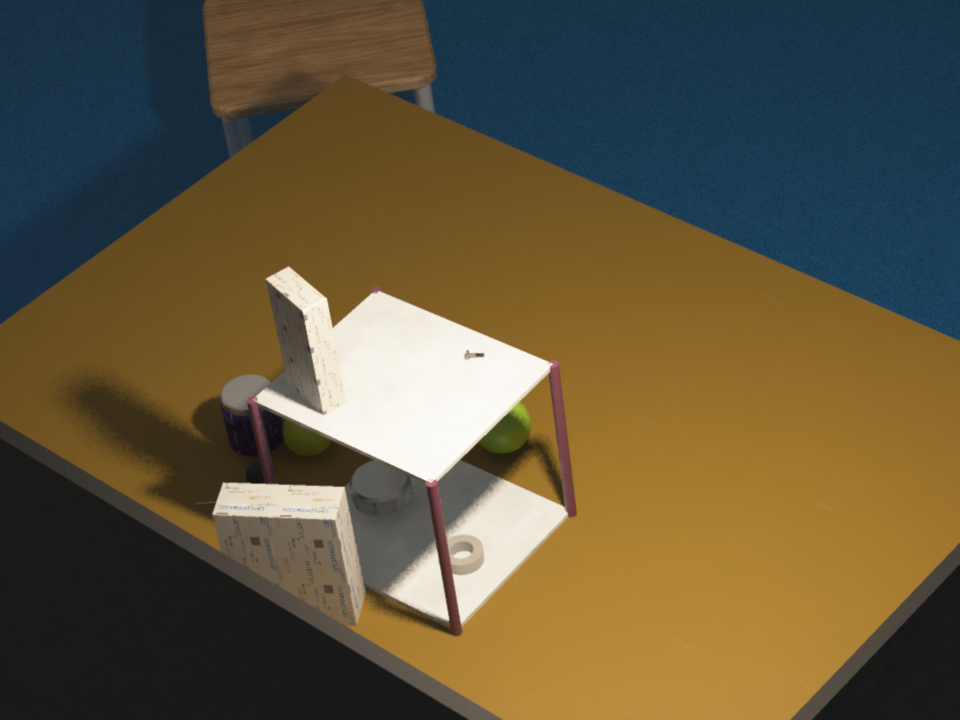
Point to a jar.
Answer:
(241, 419)

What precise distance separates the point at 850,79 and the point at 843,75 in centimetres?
2.2

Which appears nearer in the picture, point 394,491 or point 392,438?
point 392,438

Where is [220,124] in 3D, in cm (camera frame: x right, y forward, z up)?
(-57.1, 578.5, 51.9)

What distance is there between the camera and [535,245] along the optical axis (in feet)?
13.25

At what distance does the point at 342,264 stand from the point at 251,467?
19.59 inches

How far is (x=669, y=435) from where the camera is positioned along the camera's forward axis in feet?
12.09

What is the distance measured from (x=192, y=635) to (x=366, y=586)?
57.9cm

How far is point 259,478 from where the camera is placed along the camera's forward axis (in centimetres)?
366.5

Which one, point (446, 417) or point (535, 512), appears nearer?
point (446, 417)

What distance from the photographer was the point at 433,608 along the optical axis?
3.48 m

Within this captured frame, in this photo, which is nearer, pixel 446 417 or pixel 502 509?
pixel 446 417

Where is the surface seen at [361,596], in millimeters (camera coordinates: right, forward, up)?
(-158, 3497, -315)

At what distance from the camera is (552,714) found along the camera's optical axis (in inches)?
130.83

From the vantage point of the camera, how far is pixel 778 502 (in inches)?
140.24

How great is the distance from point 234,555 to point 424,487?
0.34m

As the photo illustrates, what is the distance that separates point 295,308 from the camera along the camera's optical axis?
3286mm

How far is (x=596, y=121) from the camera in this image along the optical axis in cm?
563.9
